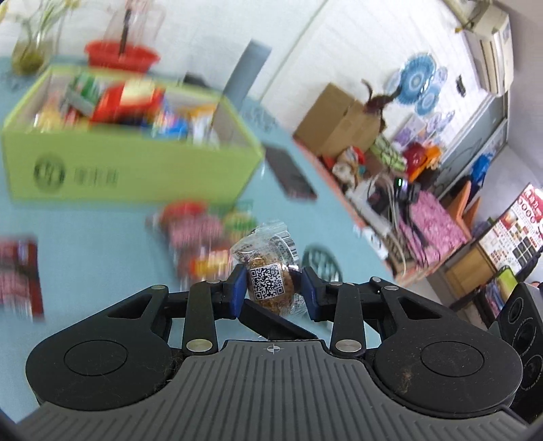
Query: How far off is the spot at (451, 282) from whoever took this picture? A rough figure will do. Tell me briefly.
Result: Roughly 213 cm from the viewpoint.
Query: How far off is the spot at (490, 156) from whoever took this picture? A rough figure will do. Tell me briefly.
Result: Roughly 230 cm from the viewpoint.
Query: How far off is the spot at (109, 189) from whoever took this picture? A rough figure will do. Tell me briefly.
Result: Roughly 21 cm from the viewpoint.
Query: How far off is the spot at (483, 144) from whoever took this picture? A rough figure will do. Tell me briefly.
Result: Roughly 212 cm from the viewpoint.
Query: How far off is the spot at (350, 291) from whoever took this picture? A rough figure will do. Tell me briefly.
Result: Roughly 9 cm from the viewpoint.
Query: How far off is the spot at (373, 130) from whoever took this picture? A rough figure will do. Tell me briefly.
Result: Roughly 92 cm from the viewpoint.
